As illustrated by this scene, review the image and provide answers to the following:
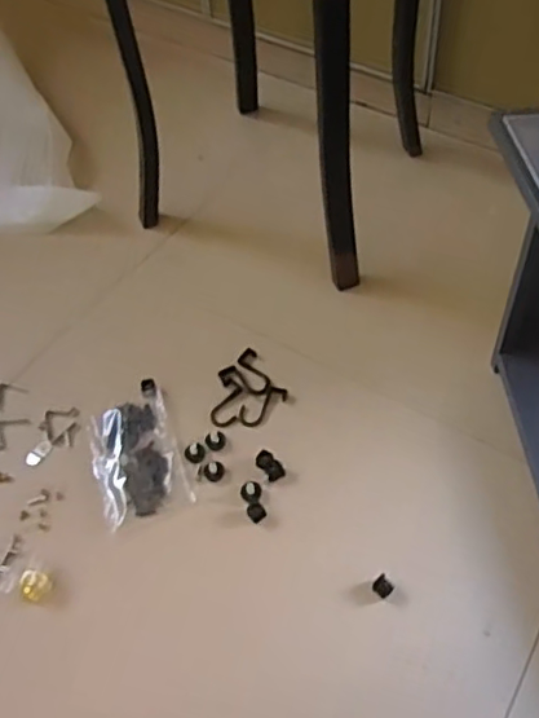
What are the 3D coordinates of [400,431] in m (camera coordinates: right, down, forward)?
(0.134, 0.073, 0.732)

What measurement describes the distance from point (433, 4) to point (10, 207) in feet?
2.01

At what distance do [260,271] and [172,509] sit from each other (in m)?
0.38

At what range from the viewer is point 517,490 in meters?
0.68

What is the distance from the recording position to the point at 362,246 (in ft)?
3.55

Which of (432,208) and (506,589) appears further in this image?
(432,208)

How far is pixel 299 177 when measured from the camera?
1073 millimetres

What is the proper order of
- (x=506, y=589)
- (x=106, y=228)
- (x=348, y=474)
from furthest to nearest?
(x=106, y=228) > (x=348, y=474) > (x=506, y=589)

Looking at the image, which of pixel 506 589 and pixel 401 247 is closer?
pixel 506 589

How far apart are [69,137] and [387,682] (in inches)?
33.08

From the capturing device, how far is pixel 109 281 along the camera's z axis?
920mm

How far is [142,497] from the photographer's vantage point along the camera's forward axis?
73.3 centimetres

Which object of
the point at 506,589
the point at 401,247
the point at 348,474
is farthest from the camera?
the point at 401,247

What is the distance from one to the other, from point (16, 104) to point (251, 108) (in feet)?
1.15

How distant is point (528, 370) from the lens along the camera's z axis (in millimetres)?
726

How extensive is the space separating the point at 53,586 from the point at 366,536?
0.29 m

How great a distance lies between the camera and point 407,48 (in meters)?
0.89

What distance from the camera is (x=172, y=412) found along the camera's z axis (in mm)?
787

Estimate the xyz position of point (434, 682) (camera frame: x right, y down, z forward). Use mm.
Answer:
(139, 270, 612)

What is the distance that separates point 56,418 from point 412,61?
61.4 centimetres

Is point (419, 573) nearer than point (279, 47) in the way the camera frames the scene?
Yes

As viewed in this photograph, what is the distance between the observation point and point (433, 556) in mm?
660

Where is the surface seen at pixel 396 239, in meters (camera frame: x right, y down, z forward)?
(0.191, -0.179, 1.064)
